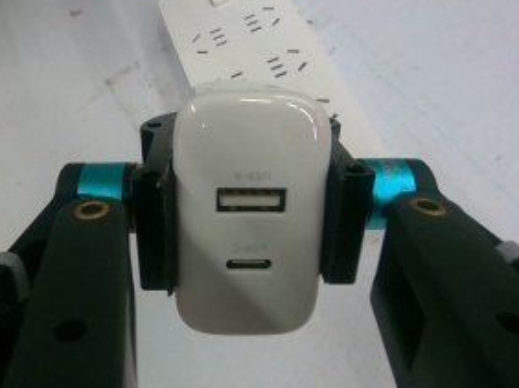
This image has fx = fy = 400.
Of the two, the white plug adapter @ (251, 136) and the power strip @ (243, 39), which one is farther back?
power strip
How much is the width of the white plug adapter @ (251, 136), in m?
0.033
